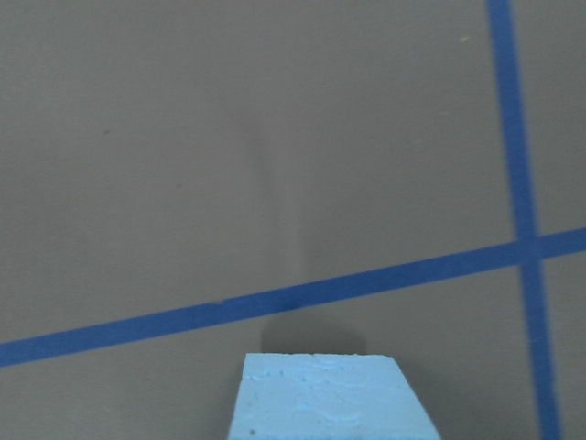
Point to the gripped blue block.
(324, 398)
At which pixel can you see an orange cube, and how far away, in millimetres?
This image doesn't seem to have an orange cube in it.
